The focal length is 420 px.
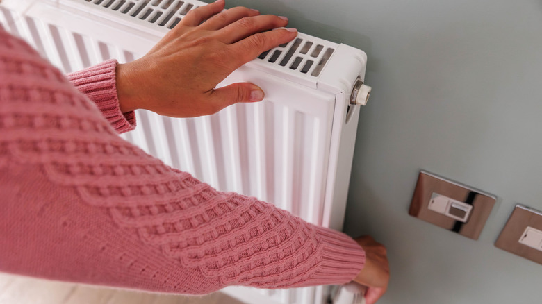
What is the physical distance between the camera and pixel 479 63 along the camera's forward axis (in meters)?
0.49

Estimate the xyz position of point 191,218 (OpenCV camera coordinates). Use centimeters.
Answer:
(-8, 6, 40)

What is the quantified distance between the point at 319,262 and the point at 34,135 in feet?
1.25

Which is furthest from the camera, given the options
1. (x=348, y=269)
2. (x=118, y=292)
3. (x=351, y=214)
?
(x=118, y=292)

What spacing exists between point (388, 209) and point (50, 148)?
58 cm

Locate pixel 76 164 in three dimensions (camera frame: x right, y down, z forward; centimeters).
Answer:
(-15, 1, 32)

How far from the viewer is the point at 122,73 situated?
512 millimetres

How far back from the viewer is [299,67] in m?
0.50

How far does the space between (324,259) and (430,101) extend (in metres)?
0.25

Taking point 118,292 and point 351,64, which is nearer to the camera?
point 351,64

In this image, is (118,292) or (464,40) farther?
(118,292)

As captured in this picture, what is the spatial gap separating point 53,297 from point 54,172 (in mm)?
877

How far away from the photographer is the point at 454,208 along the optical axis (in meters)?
0.65

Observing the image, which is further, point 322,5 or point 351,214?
point 351,214

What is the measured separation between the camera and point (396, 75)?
56 centimetres

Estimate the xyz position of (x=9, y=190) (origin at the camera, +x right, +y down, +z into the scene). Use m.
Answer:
(-0.19, 0.03, 0.30)

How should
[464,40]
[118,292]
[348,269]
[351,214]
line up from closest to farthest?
[464,40] < [348,269] < [351,214] < [118,292]

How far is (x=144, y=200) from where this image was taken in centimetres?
36

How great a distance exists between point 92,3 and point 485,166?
0.59 meters

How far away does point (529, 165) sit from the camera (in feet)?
1.79

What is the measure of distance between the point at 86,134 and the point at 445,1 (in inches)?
15.5

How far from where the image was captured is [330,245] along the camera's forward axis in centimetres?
59

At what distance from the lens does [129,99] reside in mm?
518
